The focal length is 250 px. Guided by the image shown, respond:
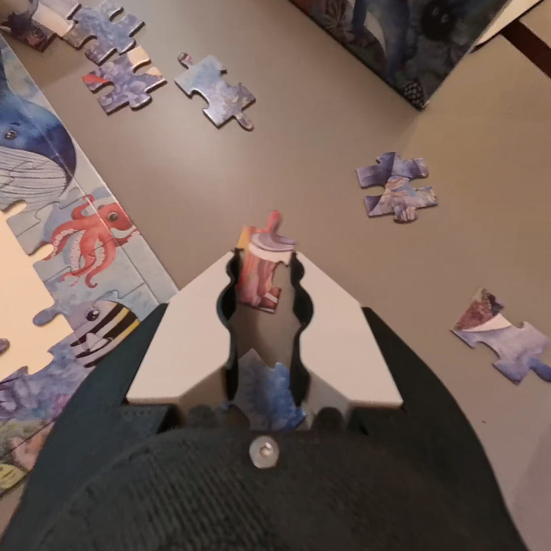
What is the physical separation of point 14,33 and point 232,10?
154mm

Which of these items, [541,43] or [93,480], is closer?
[93,480]

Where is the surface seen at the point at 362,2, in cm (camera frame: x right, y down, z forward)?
(5.4, -17.1, 16.1)

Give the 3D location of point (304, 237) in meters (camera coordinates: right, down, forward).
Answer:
(0.018, -0.024, 0.160)

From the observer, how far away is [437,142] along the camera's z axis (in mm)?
177

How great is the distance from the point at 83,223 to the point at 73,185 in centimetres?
2.6

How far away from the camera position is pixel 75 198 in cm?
15.4

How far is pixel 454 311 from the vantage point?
0.515 ft

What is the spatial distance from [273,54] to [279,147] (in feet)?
0.241

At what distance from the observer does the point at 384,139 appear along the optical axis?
0.175 m

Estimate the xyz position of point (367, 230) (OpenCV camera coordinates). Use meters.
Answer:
(0.058, -0.028, 0.163)

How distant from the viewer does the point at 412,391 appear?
0.066 m

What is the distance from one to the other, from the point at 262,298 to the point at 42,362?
0.129 meters

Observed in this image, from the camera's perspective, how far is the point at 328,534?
1.59 inches

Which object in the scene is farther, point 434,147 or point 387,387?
point 434,147

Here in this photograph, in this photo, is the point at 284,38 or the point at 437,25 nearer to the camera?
the point at 437,25

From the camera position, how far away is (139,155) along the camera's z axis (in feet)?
0.532

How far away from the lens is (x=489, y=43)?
193 millimetres

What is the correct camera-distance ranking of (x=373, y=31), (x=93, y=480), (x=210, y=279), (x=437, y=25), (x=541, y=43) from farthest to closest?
(x=541, y=43)
(x=373, y=31)
(x=437, y=25)
(x=210, y=279)
(x=93, y=480)

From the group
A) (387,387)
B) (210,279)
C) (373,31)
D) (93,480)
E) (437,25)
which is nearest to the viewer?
(93,480)

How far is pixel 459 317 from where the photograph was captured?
0.157 m

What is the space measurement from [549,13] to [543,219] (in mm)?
169

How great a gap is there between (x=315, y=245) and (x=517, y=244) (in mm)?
129
